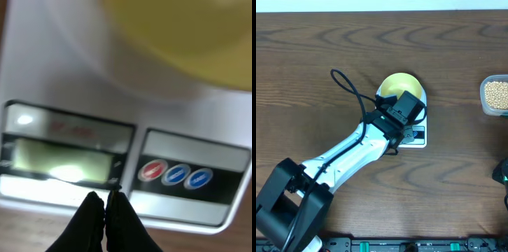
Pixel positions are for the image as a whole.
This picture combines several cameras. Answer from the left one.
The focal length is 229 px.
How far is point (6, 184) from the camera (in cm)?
12.2
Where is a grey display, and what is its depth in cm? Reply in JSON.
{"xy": [64, 160], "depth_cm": 12.2}
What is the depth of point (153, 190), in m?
0.132
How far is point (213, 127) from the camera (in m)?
0.125
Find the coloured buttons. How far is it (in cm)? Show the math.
Position in the image: (175, 174)
Edge pixels: (166, 184), (186, 164)
Span in pixels = √((186 − 166)² + (184 − 164)²) = 28 px
True span ≈ 1.6 cm
Distance from the camera = focal length × true span / span in pixels = 229 × 1.6 / 28 = 13.1 cm
